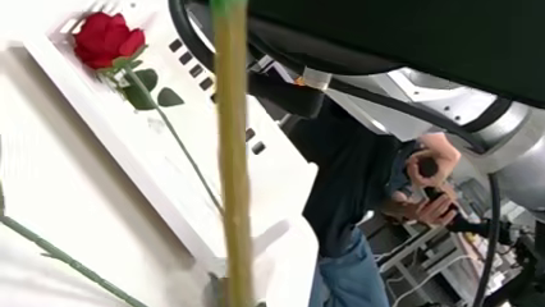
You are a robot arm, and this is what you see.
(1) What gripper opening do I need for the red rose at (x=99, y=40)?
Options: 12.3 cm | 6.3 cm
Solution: 6.3 cm
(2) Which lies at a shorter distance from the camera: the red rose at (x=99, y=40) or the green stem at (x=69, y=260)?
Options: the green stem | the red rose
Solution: the green stem
